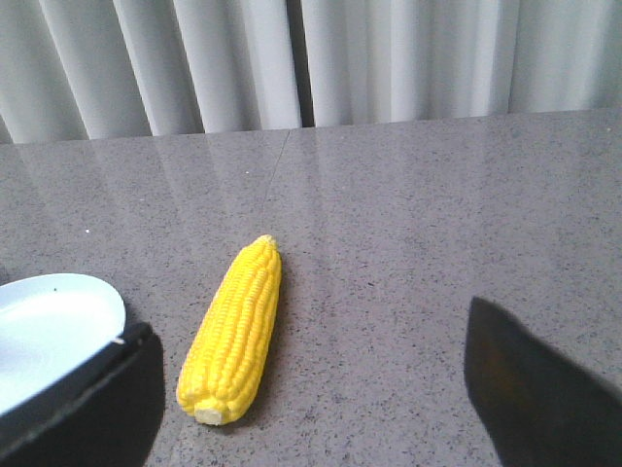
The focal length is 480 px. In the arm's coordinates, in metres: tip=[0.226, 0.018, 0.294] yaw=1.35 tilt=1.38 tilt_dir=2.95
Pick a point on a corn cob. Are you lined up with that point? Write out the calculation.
Corn cob: at (225, 360)
Spot straight below the gripper: below the image
Gap right in the image: about -0.075 m
Gap up in the image: about 0.130 m
Image right, in the arm's axes = (cos(yaw), sin(yaw)) = (cos(1.35), sin(1.35)) = (0.219, 0.976)
Image up, in the arm's axes = (-sin(yaw), cos(yaw)) = (-0.976, 0.219)
Move = gap right * image right + gap up * image up = -0.075 * (0.219, 0.976) + 0.130 * (-0.976, 0.219) = (-0.143, -0.045) m
Goal = tip + move = (0.226, 0.018) + (-0.143, -0.045) = (0.083, -0.027) m
Distance to move = sqrt((-0.143)^2 + (-0.045)^2) = 0.150 m
Lined up (within 0.02 m)? 0.150 >= 0.02, so no
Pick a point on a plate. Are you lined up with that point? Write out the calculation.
Plate: at (59, 318)
Spot straight below the gripper: below the image
Gap right in the image: about -0.246 m
Gap up in the image: about 0.230 m
Image right, in the arm's axes = (cos(yaw), sin(yaw)) = (cos(1.35), sin(1.35)) = (0.219, 0.976)
Image up, in the arm's axes = (-sin(yaw), cos(yaw)) = (-0.976, 0.219)
Move = gap right * image right + gap up * image up = -0.246 * (0.219, 0.976) + 0.230 * (-0.976, 0.219) = (-0.278, -0.190) m
Goal = tip + move = (0.226, 0.018) + (-0.278, -0.190) = (-0.052, -0.172) m
Distance to move = sqrt((-0.278)^2 + (-0.190)^2) = 0.337 m
Lined up (within 0.02 m)? 0.337 >= 0.02, so no
